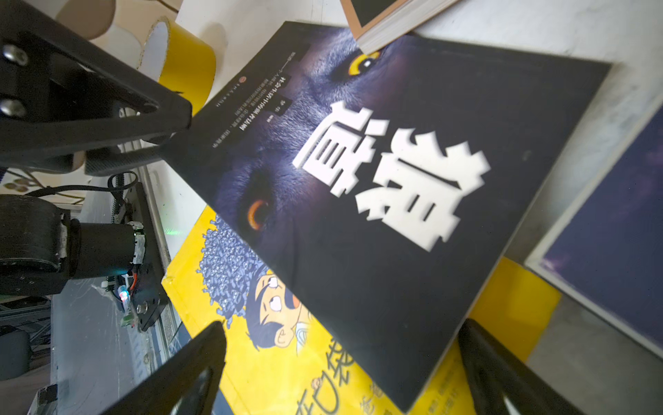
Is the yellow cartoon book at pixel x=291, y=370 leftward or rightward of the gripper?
left

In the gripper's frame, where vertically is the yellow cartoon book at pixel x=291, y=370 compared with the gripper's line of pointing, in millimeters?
41 down

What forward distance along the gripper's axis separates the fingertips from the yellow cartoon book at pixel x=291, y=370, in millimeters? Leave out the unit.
10

